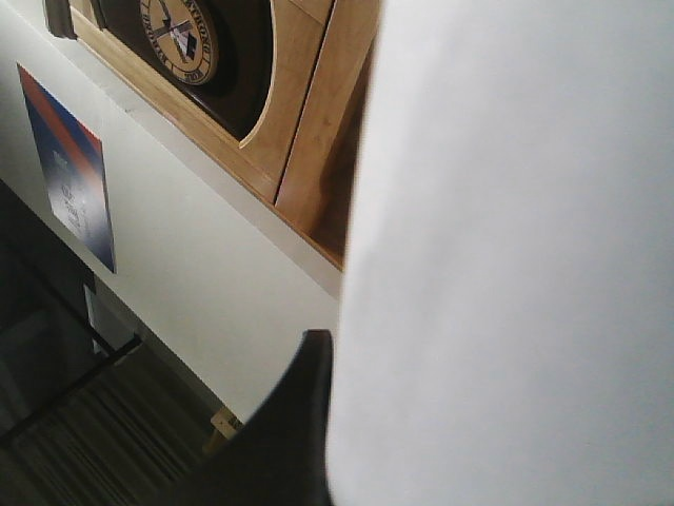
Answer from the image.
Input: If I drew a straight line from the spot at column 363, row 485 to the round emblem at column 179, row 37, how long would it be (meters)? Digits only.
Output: 0.937
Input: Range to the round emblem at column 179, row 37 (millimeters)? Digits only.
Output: 888
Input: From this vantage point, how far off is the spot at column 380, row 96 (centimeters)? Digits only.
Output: 6.8
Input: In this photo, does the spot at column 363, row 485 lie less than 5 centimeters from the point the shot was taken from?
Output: No
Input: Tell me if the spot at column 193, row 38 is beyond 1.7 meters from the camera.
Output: No
